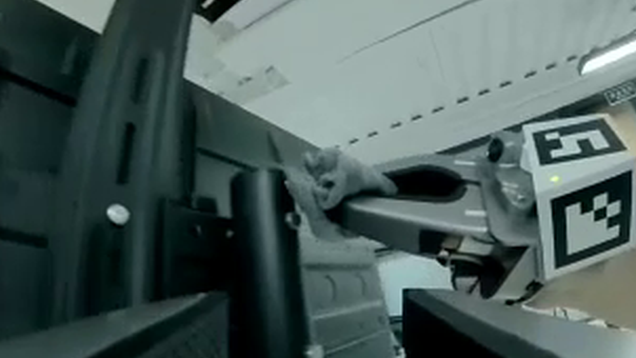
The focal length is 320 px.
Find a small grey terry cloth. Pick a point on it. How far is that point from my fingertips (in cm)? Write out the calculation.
Where the fingertips would meet: at (338, 286), depth ≈ 11.0 cm
Small grey terry cloth: at (329, 175), depth ≈ 20.3 cm
Forward = object depth - fingertip depth = 20.3 - 11.0 = 9.3 cm
Right of the fingertips ≈ 0.0 cm
Down from the fingertips ≈ -3.0 cm
Straight-line distance = √(forward² + right² + down²) = √(9.3² + 0.0² + (-3.0)²) = 9.8 cm
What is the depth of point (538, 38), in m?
2.361
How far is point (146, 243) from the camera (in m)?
0.175
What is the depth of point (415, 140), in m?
3.454
